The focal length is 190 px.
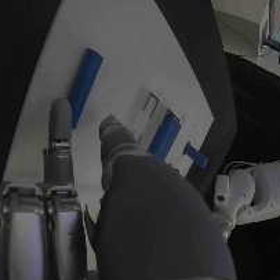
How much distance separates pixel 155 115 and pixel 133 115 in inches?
1.05

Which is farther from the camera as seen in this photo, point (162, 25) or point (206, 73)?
point (206, 73)

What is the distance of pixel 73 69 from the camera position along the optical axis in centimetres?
13.3

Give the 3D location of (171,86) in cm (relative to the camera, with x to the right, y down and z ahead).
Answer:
(4.2, -5.5, 24.2)

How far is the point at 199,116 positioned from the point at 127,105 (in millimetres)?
198

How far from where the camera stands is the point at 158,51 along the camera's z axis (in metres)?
0.199

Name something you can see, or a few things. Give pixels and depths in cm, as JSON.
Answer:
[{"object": "board", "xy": [129, 15], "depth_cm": 15.4}, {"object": "bar", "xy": [88, 82], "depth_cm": 13.1}]

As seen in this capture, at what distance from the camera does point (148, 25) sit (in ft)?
0.577

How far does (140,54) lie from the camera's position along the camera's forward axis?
0.180m

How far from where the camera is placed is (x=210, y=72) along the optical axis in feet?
1.063

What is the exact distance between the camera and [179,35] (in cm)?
22.0

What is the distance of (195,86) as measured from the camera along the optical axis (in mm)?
293

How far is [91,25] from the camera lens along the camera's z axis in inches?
5.15

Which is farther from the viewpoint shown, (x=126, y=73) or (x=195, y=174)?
(x=195, y=174)

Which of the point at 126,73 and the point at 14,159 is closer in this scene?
the point at 14,159

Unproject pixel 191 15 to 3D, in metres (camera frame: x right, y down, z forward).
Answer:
(0.072, -0.127, 0.226)

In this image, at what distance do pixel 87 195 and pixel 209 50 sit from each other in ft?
0.856

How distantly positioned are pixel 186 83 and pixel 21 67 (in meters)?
0.223
